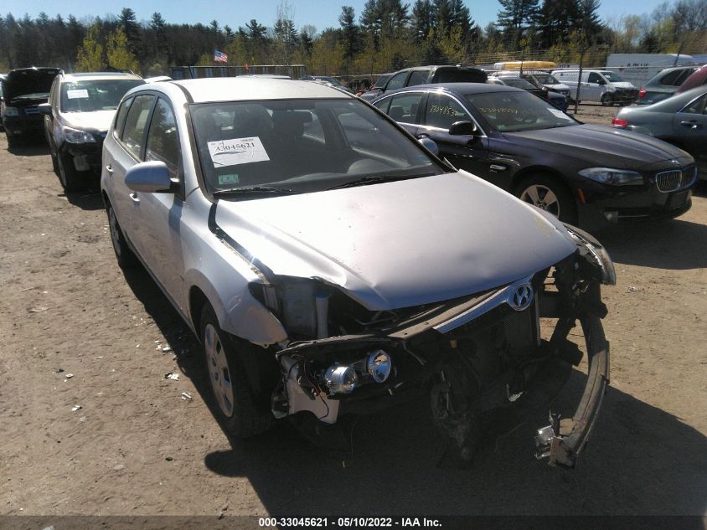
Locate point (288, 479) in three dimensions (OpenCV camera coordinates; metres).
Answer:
(-0.31, 1.03, 2.59)

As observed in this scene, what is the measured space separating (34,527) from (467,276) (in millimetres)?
2187

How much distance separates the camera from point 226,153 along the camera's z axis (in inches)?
123

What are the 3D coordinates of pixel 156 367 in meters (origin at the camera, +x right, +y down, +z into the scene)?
(-1.32, 0.69, 3.60)

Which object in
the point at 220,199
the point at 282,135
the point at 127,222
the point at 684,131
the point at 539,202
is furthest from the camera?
the point at 684,131

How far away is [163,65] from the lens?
236 ft

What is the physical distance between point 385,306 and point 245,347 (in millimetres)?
705

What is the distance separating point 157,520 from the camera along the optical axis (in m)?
2.39

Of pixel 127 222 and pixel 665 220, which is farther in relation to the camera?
pixel 665 220

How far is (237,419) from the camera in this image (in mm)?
2641

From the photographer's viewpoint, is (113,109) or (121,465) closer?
(121,465)

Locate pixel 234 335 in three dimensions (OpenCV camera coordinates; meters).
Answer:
(-0.54, 0.32, 2.42)

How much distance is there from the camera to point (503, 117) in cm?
646

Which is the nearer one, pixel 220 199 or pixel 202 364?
pixel 220 199

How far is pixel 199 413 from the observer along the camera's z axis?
10.2 ft

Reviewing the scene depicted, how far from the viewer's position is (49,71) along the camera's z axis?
15.0m

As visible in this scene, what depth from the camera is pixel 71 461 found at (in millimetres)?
2751

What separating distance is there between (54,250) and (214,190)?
3.98 metres

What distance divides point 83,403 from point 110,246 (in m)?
3.26

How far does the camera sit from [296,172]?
3205 mm

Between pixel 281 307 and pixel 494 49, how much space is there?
166ft

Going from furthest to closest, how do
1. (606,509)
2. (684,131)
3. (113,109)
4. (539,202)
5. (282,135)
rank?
(113,109) → (684,131) → (539,202) → (282,135) → (606,509)

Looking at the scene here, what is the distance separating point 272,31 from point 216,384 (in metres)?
36.7
